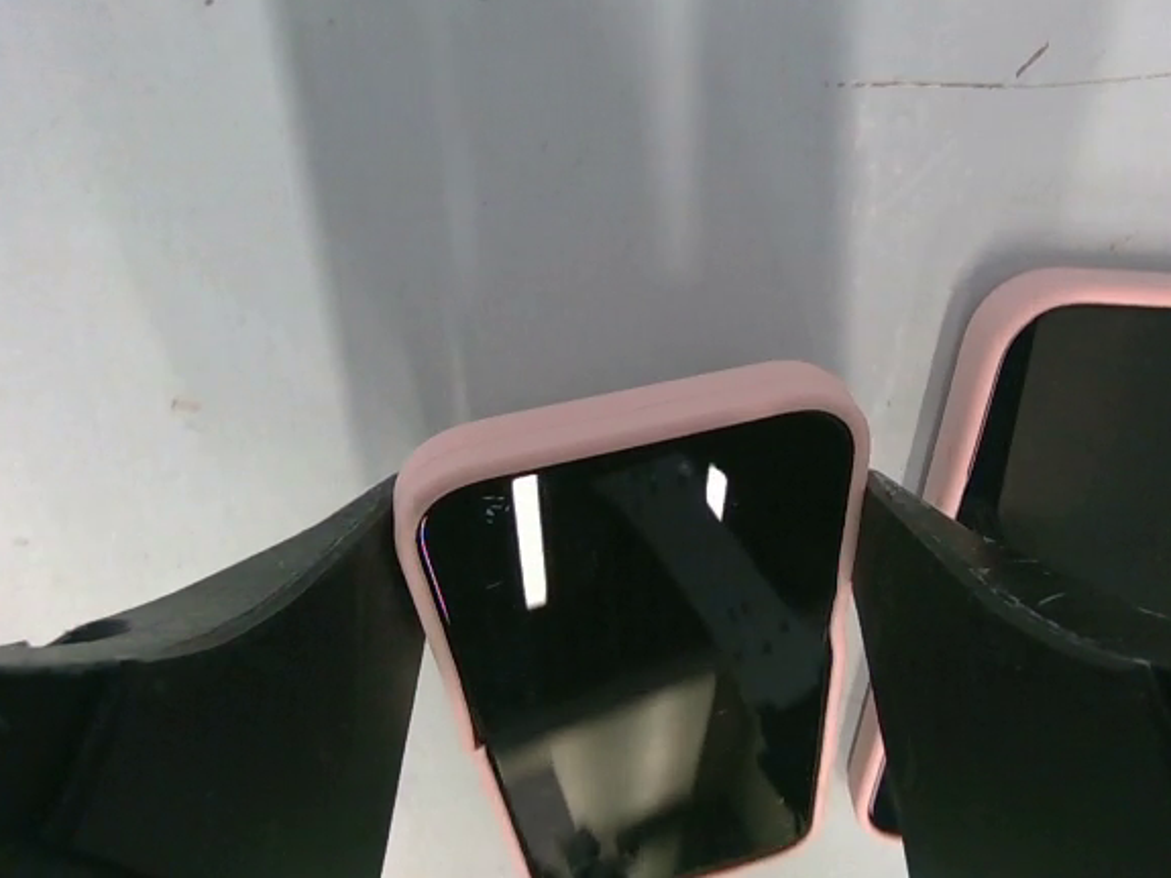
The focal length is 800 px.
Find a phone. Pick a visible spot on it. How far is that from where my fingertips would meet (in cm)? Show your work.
Where the fingertips would meet: at (644, 485), depth ≈ 14.9 cm
Phone: at (626, 561), depth ≈ 12.9 cm
Forward = object depth - fingertip depth = 12.9 - 14.9 = -2.0 cm
Right of the fingertips ≈ -0.3 cm
Down from the fingertips ≈ 1.0 cm
Straight-line distance = √(forward² + right² + down²) = √((-2.0)² + (-0.3)² + 1.0²) = 2.3 cm
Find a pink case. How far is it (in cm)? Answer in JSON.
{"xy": [571, 430], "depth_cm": 11.8}
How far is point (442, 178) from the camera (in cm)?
13.6
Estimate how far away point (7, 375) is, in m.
0.151
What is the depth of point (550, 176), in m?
0.136
